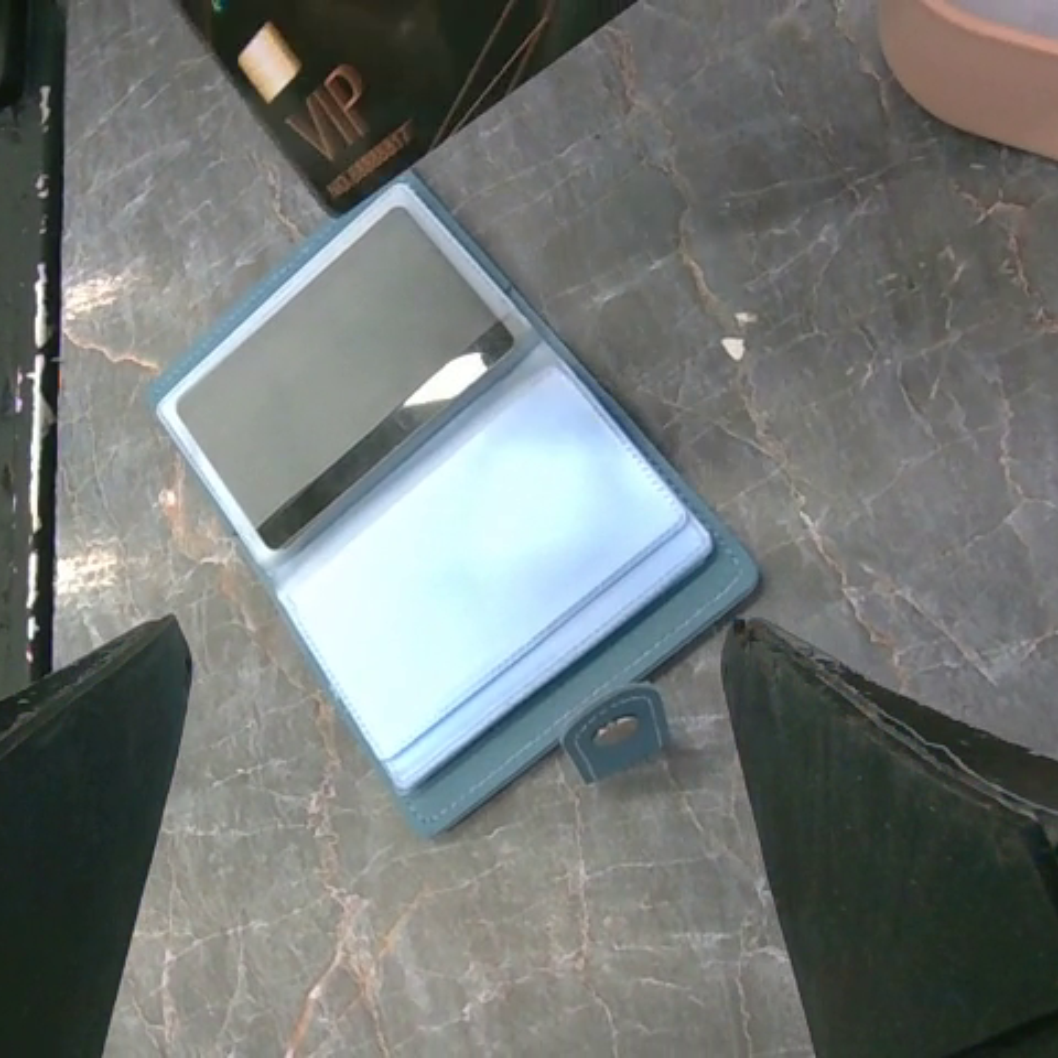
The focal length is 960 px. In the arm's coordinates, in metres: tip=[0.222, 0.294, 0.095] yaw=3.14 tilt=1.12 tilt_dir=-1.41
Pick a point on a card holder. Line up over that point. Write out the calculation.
Card holder: at (510, 567)
Spot straight below the gripper: (562, 669)
Gap right in the picture ≈ -0.013 m
Gap up in the picture ≈ 0.025 m
Picture right, in the arm's axes = (cos(yaw), sin(yaw)) = (cos(3.14), sin(3.14)) = (-1.000, 0.002)
Picture up, in the arm's axes = (-sin(yaw), cos(yaw)) = (-0.002, -1.000)
Move = gap right × picture right + gap up × picture up = -0.013 × (-1.000, 0.002) + 0.025 × (-0.002, -1.000) = (0.013, -0.025) m
Goal = tip + move = (0.222, 0.294) + (0.013, -0.025) = (0.235, 0.269) m
Distance to move = √(0.013² + (-0.025)²) = 0.028 m
Already lined up (within 0.02 m)? 0.028 ≥ 0.02, so no
